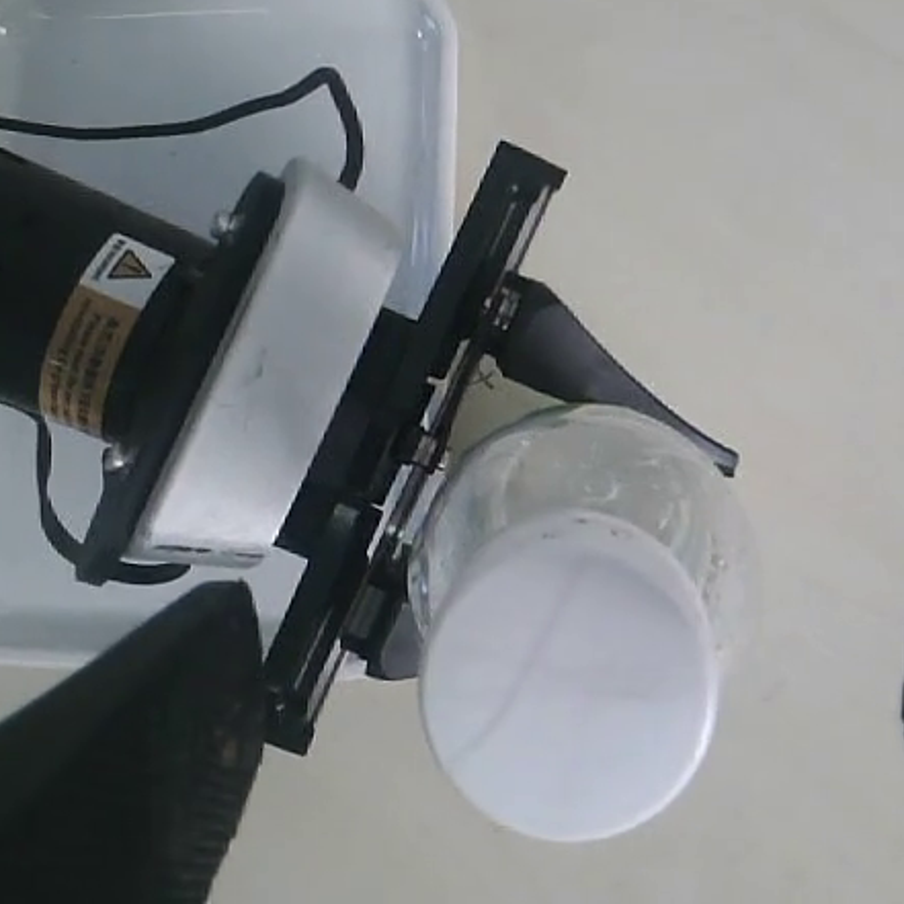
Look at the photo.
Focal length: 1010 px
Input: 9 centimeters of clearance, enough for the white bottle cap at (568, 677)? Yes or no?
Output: yes
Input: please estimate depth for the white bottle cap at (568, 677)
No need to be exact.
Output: Depth: 0.13 meters.
